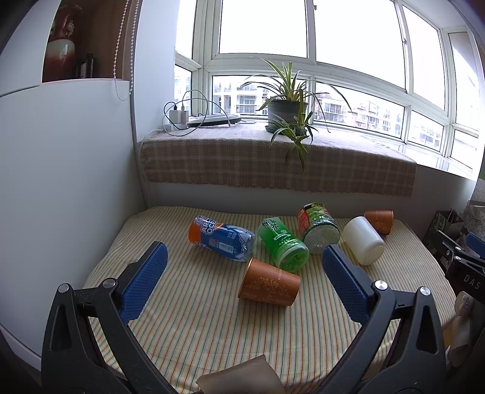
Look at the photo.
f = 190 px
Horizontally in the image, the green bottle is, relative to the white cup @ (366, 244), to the left.
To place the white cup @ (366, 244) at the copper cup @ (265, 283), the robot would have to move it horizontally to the left in the image.
